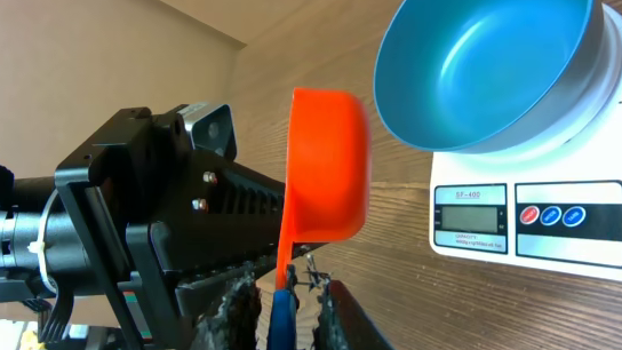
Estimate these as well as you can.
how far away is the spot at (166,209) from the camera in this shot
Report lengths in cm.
About 13.6 cm.
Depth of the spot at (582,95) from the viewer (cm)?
About 25.2 cm.
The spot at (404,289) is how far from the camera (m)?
About 0.382 m.
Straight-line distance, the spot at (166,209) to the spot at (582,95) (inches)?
About 10.6 in.
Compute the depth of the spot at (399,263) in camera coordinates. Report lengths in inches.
About 15.5 in.
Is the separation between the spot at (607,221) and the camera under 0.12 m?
No.
